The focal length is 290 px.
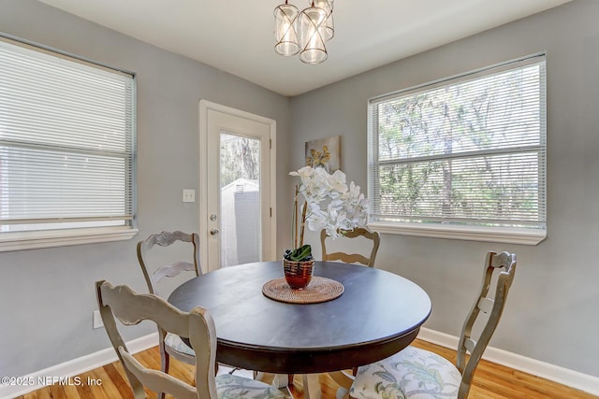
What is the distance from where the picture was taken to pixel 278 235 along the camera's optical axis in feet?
11.2

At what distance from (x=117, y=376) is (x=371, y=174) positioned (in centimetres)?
254

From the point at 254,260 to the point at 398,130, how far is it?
6.46 ft

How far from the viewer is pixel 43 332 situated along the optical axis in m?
1.86

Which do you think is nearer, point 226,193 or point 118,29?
point 118,29

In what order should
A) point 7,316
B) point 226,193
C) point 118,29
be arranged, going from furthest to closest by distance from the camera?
point 226,193 > point 118,29 > point 7,316

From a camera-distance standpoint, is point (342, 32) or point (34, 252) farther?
point (342, 32)

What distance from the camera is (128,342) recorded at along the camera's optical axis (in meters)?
2.23

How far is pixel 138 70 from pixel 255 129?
3.95 ft

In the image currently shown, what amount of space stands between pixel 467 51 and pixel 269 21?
153 centimetres

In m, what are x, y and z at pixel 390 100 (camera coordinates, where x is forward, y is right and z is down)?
(2.72, 0.85, -0.92)

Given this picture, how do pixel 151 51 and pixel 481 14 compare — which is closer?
pixel 481 14

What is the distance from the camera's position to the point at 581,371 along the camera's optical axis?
1825 millimetres

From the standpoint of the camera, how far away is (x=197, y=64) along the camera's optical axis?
8.70 ft

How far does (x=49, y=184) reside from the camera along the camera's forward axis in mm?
1921

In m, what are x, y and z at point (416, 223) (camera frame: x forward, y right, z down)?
(2.57, 1.03, 0.21)

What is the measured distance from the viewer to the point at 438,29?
2152mm

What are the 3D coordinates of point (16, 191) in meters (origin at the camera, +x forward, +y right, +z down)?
(1.79, -1.73, -0.05)

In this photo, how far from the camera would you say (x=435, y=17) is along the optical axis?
2.01 meters

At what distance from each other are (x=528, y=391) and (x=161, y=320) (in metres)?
2.24

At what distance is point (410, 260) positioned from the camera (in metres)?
2.54

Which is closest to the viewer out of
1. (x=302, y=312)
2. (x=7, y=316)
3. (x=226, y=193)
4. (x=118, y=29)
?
(x=302, y=312)

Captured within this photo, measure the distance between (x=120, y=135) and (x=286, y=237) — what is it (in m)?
2.00
